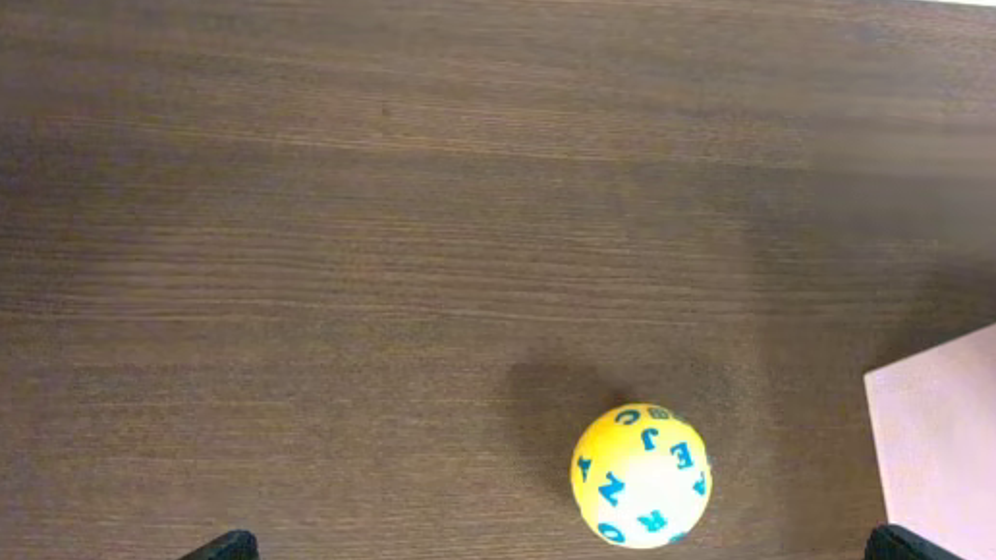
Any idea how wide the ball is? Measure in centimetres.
6.3
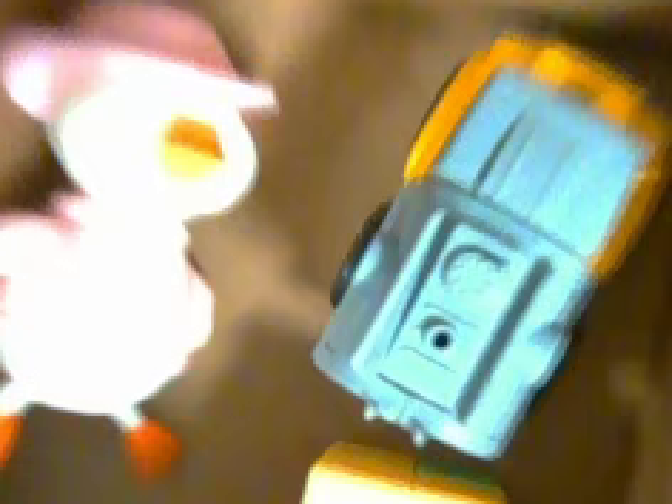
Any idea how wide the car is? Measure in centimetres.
4.8
